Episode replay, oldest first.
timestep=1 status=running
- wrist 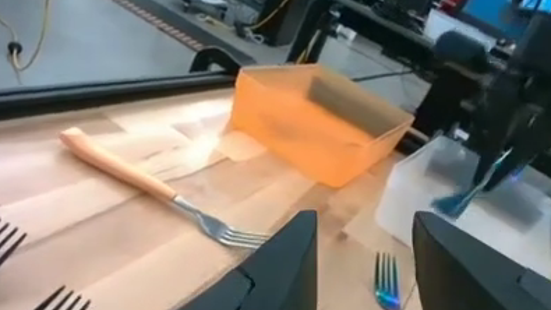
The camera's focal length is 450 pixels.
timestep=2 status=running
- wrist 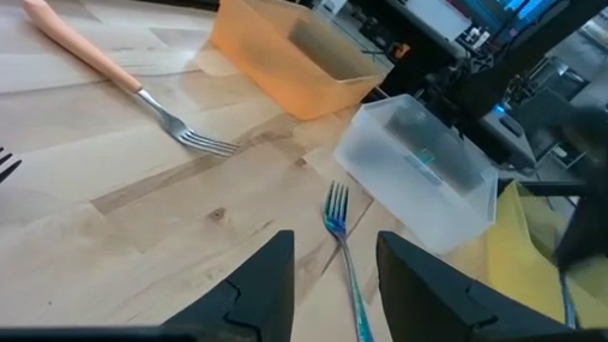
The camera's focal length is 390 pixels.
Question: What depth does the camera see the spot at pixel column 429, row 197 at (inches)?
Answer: 16.0in

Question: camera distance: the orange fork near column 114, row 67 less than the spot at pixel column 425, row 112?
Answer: Yes

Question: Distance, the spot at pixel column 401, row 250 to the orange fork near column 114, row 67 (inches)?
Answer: 11.7in

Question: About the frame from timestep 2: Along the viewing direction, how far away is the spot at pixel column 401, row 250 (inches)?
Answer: 3.6in

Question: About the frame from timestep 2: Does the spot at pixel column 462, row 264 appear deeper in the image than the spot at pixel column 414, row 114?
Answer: No

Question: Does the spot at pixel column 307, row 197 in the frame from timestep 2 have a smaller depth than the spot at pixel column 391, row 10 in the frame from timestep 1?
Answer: Yes

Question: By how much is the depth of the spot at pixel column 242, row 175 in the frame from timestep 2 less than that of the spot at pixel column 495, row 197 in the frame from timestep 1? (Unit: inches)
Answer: 12.3in

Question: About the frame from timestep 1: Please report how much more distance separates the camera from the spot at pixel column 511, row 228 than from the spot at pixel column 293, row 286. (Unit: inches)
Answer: 20.4in

